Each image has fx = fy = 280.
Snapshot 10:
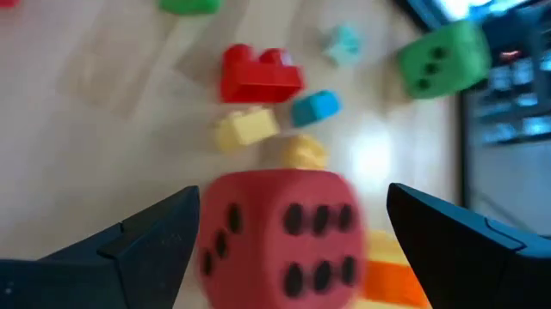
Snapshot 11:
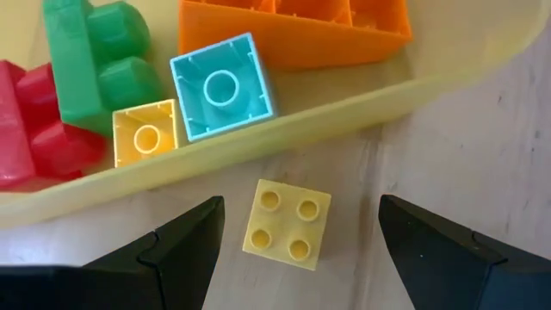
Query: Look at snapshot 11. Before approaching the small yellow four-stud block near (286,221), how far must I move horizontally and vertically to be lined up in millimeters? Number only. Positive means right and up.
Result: (-6, -9)
